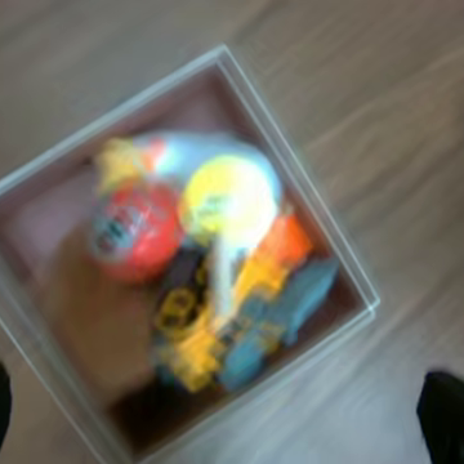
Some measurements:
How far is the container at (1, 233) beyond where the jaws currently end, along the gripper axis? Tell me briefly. 8.6 inches in the pointing direction.
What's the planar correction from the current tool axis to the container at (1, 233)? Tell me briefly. It's 6.6 inches left and 2.8 inches down.
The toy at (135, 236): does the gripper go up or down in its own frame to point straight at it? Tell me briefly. It's down.
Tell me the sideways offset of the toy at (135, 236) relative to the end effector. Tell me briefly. Roughly 1.9 inches left for the toy at (135, 236).
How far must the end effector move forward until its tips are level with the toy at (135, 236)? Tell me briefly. Around 5.8 inches to go.
